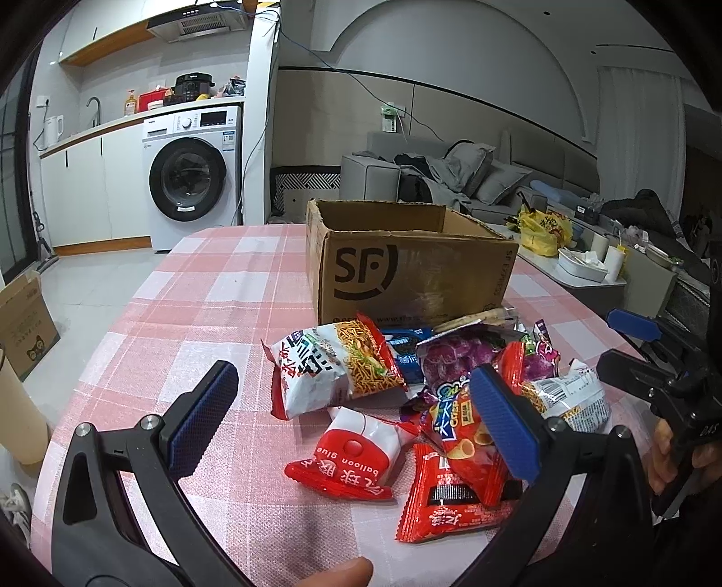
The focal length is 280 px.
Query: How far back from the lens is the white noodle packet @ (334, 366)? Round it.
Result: approximately 0.22 m
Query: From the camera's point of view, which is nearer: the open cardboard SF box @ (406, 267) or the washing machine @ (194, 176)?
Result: the open cardboard SF box
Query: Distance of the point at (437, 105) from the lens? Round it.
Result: approximately 2.22 m
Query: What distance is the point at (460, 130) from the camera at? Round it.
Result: approximately 2.38 m
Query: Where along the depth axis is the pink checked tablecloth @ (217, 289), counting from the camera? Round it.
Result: approximately 0.38 m
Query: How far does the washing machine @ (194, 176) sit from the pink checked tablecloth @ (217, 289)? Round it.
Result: approximately 1.76 m
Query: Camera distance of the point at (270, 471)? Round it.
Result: approximately 0.17 m
